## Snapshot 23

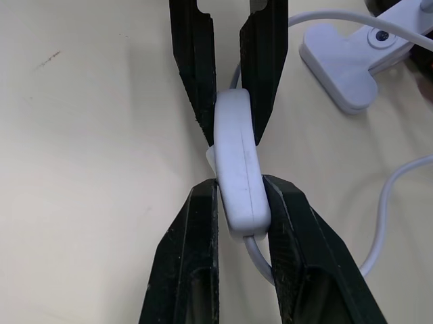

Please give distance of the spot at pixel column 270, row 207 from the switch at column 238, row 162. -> Roughly 1.8 centimeters
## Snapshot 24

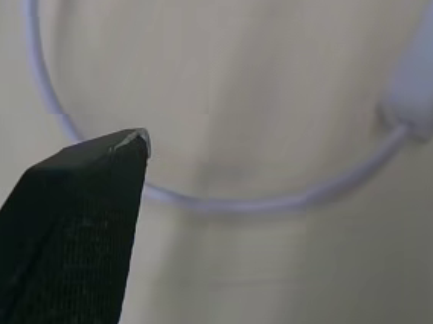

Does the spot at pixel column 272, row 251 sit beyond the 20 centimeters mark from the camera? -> Nope
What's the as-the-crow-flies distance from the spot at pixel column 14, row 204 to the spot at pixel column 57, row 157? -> Roughly 1.5 centimeters
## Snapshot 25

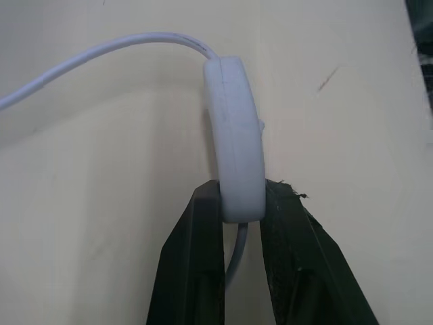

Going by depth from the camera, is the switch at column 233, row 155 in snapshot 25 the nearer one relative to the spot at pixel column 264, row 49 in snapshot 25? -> Yep
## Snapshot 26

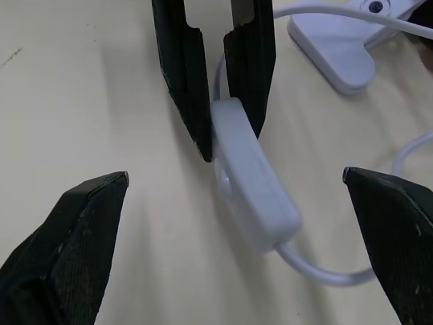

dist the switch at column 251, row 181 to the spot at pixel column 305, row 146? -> Roughly 10.6 centimeters
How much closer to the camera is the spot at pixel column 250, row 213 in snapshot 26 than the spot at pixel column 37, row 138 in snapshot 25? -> 2.7 centimeters
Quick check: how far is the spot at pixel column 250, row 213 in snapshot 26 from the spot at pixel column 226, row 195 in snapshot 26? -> Roughly 1.9 centimeters
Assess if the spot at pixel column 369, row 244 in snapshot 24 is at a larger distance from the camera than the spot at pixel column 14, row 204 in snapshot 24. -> Yep
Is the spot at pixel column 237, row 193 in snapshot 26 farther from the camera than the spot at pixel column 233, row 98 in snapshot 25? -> Yep
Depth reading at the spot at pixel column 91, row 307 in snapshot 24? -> Roughly 8.2 centimeters
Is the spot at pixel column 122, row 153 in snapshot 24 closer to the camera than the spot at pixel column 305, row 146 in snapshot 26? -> Yep
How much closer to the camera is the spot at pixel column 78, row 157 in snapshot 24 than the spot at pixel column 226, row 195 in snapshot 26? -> 2.8 centimeters
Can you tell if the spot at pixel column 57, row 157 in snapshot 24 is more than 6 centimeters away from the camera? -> Yep
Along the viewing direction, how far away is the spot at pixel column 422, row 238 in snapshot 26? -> Roughly 6.9 centimeters
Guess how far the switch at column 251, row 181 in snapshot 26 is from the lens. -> Roughly 10.1 centimeters
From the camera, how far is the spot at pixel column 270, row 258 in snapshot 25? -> Roughly 7.9 centimeters
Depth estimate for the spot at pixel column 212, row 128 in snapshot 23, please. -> Roughly 10.8 centimeters
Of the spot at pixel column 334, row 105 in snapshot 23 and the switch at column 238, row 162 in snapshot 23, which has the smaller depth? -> The switch at column 238, row 162 in snapshot 23
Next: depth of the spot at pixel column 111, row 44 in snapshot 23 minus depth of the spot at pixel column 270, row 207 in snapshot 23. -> Roughly 9.2 centimeters
